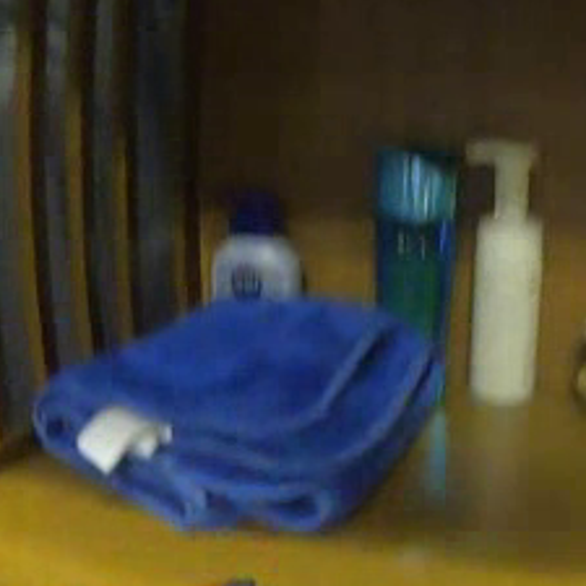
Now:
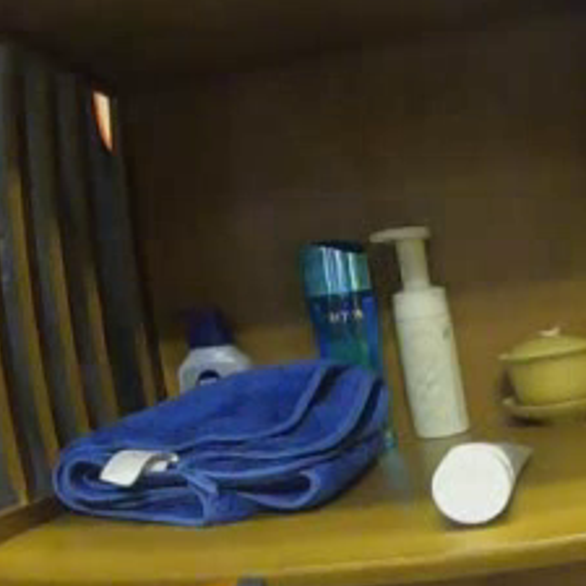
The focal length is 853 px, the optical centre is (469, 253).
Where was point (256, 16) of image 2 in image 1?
out of view
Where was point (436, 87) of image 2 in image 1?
out of view
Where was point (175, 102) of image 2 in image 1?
out of view
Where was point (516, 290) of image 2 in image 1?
out of view
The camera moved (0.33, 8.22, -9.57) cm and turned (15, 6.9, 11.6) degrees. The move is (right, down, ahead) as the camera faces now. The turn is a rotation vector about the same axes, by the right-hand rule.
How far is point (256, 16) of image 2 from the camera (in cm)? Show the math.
Same point in image 1: out of view, so can't triangulate
Estimated depth ≈ 57.6 cm
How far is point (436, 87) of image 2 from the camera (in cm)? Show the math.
Same point in image 1: out of view, so can't triangulate
Estimated depth ≈ 70.2 cm
